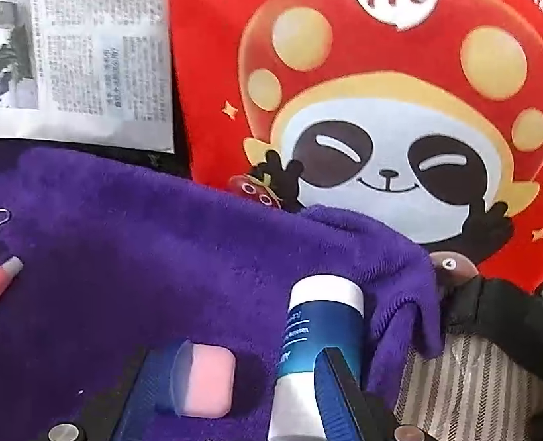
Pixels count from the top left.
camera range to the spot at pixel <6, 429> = 15 centimeters
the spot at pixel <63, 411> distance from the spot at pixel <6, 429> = 3 centimeters
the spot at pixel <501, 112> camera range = 14 centimeters
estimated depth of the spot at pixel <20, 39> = 20 centimeters
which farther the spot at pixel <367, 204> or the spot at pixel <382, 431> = the spot at pixel <367, 204>
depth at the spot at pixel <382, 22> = 14 centimeters
